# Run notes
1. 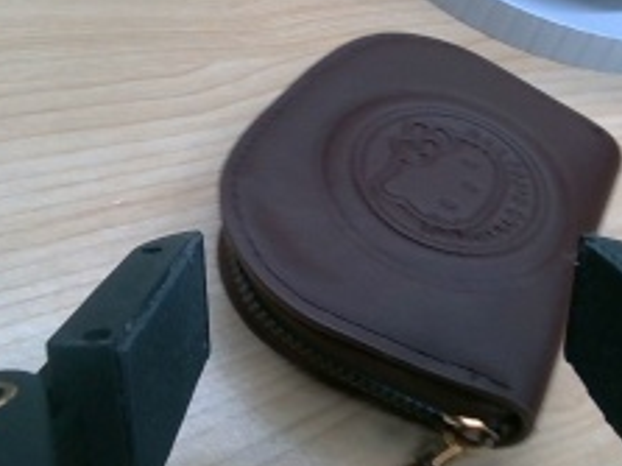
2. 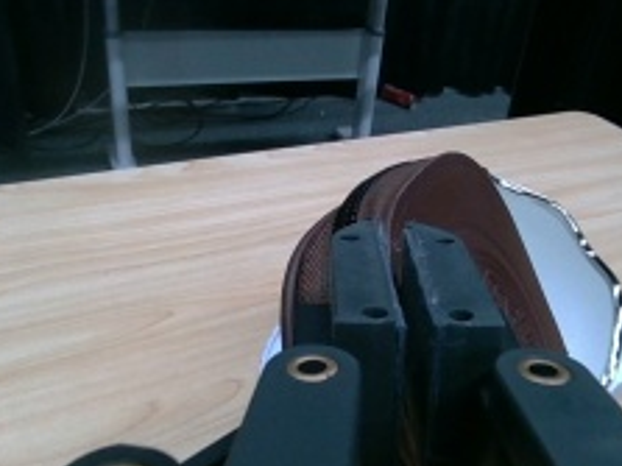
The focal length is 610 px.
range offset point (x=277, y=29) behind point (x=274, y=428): 169 centimeters
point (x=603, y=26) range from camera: 133 centimeters
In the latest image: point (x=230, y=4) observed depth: 168 centimeters
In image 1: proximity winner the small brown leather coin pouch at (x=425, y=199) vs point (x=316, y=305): point (x=316, y=305)
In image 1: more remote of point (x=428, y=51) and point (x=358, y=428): point (x=428, y=51)
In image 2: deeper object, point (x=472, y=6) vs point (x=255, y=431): point (x=472, y=6)
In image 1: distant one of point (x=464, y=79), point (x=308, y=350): point (x=464, y=79)
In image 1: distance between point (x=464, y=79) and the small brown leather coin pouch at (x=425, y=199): 5 centimeters
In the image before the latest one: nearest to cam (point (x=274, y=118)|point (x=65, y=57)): point (x=274, y=118)
